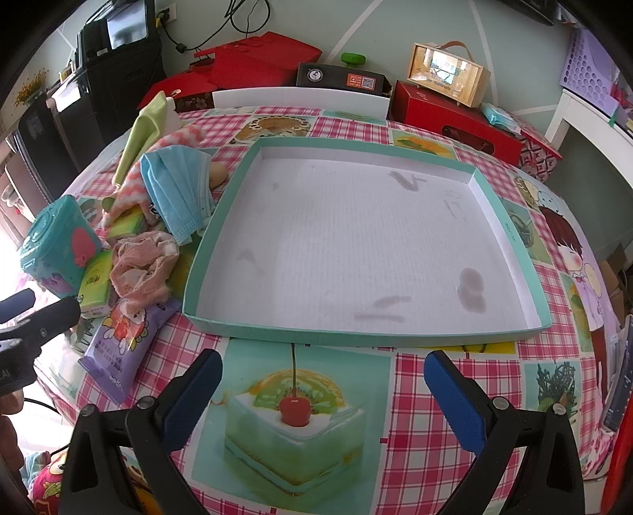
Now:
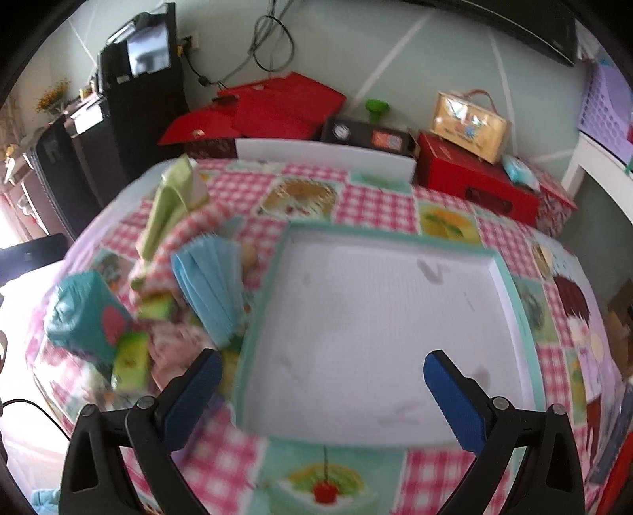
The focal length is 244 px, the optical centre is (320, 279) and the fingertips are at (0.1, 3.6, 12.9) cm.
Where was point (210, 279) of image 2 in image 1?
[177, 179]
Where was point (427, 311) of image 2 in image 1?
[405, 212]
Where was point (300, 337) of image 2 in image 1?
[265, 233]
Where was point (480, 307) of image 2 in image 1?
[462, 215]
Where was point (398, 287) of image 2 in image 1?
[372, 191]
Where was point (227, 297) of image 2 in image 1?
[192, 197]
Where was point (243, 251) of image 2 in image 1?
[213, 166]
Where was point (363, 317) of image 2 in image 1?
[335, 215]
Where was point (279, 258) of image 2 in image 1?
[248, 167]
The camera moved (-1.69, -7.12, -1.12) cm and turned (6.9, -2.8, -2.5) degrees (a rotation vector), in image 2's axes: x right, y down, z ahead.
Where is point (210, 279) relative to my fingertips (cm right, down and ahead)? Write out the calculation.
Match in image 1: (177, 179)
Lens distortion: too large to triangulate
Depth by eye ≈ 19.5 cm
Right of the camera ≈ -9.5 cm
Down from the camera ≈ 0.0 cm
From the fingertips = (right, down, depth) − fingertips = (-9.5, 0.0, 19.5) − (0.1, 3.6, 12.9) = (-9.6, -3.6, 6.6) cm
Between the fingers? no
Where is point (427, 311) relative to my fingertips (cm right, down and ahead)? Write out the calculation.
Match in image 1: (405, 212)
Lens distortion: too large to triangulate
Depth by eye ≈ 24.4 cm
Right of the camera ≈ 11.6 cm
Down from the camera ≈ 3.4 cm
From the fingertips = (right, down, depth) − fingertips = (11.6, 3.4, 24.4) − (0.1, 3.6, 12.9) = (11.5, -0.2, 11.5) cm
Between the fingers? no
